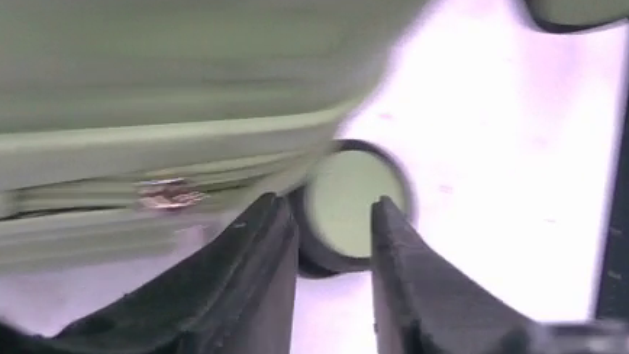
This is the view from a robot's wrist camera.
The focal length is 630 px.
Question: Relative to the gripper, how far over to the left or right is the black caster wheel at column 358, row 176 in inches?
Answer: Right 0.3 inches.

Question: How far must you still advance to be level with the black caster wheel at column 358, row 176?
A: 1.4 inches
B: 11.7 inches
C: 2.8 inches
D: 5.7 inches
Answer: C

